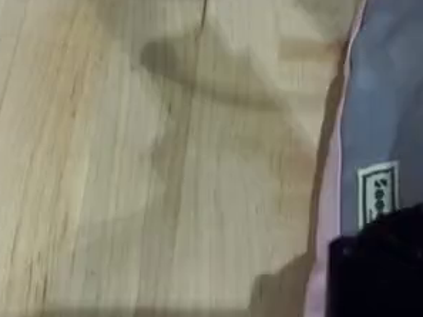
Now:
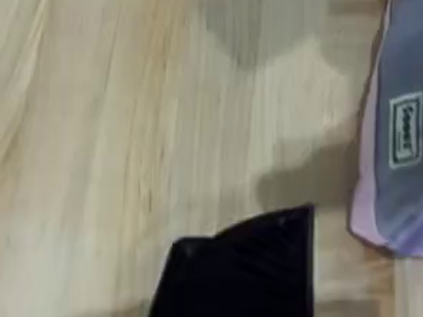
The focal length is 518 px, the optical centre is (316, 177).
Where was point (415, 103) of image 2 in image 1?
[388, 174]
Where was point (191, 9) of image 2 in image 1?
[111, 42]
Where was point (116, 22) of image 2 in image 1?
[11, 54]
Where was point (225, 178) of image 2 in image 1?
[147, 258]
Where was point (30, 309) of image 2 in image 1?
out of view
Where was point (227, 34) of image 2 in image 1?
[155, 76]
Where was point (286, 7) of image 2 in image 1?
[229, 46]
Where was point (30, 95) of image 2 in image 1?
out of view
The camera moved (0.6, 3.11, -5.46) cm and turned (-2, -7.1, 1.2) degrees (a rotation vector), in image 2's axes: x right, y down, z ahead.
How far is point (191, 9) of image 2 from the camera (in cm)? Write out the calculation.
Same point in image 1: (111, 42)
Lens distortion: small
With the camera's turn undone = (111, 42) rotated by (2, 7.1, -1.2) degrees = (178, 32)
Disparity in y = 32 − 9 = 23 px
Pixels from centre = 32 − 177 = -145 px
Depth = (focal length × move down − pixels from centre × move ahead) ÷ disparity = (518 × 3.11 − (-145) × (-5.46)) ÷ 23 = (1610.98 − 791.7) ÷ 23 = 819.28 ÷ 23 = 35.6 cm
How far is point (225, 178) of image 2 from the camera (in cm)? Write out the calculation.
Same point in image 1: (147, 258)
Lens distortion: small
With the camera's turn undone = (147, 258) rotated by (2, 7.1, -1.2) degrees = (218, 240)
Disparity in y = 240 − 178 = 62 px
Pixels from centre = 240 − 177 = 63 px
Depth = (focal length × move down − pixels from centre × move ahead) ÷ disparity = (518 × 3.11 − 63 × (-5.46)) ÷ 62 = (1610.98 − (-343.98)) ÷ 62 = 1954.96 ÷ 62 = 31.5 cm
